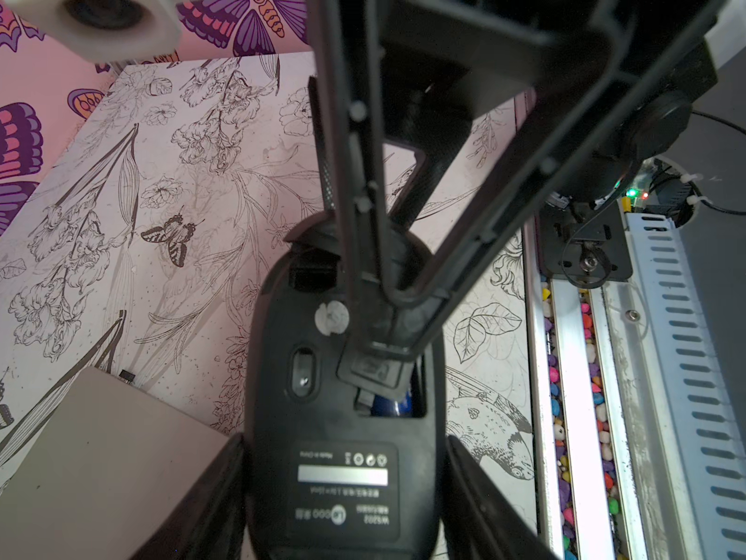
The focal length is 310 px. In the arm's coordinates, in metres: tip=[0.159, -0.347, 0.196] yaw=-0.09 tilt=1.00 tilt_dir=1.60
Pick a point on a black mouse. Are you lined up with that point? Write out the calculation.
Black mouse: at (344, 490)
Going straight down, the gripper lands at: (346, 452)
Gap right in the image ≈ 0.003 m
Gap up in the image ≈ -0.008 m
Image right, in the arm's axes = (cos(yaw), sin(yaw)) = (cos(-0.09), sin(-0.09)) = (0.996, -0.090)
Image up, in the arm's axes = (-sin(yaw), cos(yaw)) = (0.090, 0.996)
Move = gap right × image right + gap up × image up = 0.003 × (0.996, -0.090) + (-0.008) × (0.090, 0.996) = (0.002, -0.008) m
New position = tip + move = (0.159, -0.347) + (0.002, -0.008) = (0.161, -0.355) m
Distance to move = √(0.002² + (-0.008)²) = 0.008 m
Lined up (within 0.02 m)? 0.008 < 0.02, so yes
